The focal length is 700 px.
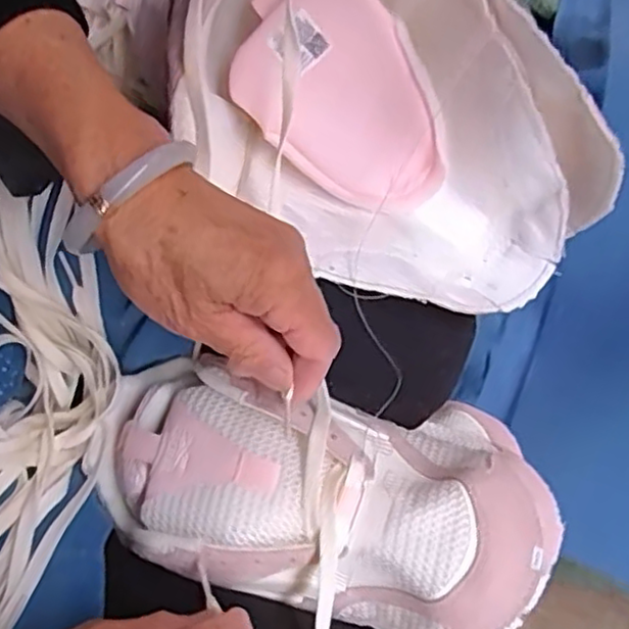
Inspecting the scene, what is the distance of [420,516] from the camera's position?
326 millimetres

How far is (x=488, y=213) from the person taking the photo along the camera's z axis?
15.14 inches

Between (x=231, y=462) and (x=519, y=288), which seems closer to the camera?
(x=231, y=462)

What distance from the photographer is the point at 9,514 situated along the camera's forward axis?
13.15 inches

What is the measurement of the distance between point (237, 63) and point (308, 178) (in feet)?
0.233

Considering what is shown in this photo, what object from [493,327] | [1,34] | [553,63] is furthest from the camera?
[493,327]

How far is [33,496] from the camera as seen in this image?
0.340 meters

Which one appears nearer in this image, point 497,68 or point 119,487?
point 497,68

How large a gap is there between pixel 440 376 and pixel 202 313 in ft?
0.476

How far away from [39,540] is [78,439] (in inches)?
2.39

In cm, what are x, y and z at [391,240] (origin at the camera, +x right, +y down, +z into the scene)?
(3.9, -3.8, 36.7)

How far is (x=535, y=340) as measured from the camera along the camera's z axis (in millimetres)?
610

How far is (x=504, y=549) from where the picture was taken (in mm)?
324

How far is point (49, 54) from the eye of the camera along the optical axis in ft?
0.860

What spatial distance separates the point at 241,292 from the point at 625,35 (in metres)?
0.563

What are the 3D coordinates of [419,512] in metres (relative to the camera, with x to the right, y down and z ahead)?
(0.048, 0.092, 0.327)

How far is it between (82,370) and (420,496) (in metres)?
0.194

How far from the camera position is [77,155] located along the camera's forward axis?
0.258 m

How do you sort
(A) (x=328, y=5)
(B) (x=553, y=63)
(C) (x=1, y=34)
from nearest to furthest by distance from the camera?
(C) (x=1, y=34) → (B) (x=553, y=63) → (A) (x=328, y=5)

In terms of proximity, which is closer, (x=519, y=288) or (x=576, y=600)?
(x=519, y=288)

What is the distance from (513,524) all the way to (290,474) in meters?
0.105

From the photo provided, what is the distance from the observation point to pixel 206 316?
27.5 cm

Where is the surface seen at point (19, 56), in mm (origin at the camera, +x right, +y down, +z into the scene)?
(-113, -99, 260)
